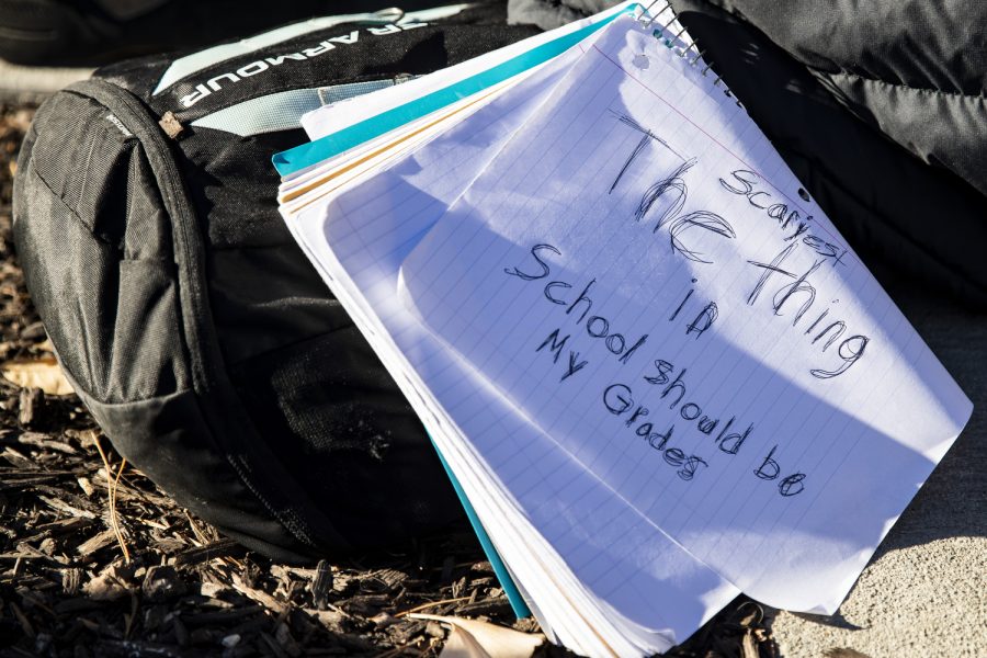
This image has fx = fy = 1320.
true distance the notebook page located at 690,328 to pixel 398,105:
175mm.
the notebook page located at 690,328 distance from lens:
628mm.
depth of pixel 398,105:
634mm.
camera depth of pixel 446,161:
605mm.
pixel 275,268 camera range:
638mm.
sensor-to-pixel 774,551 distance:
632mm.
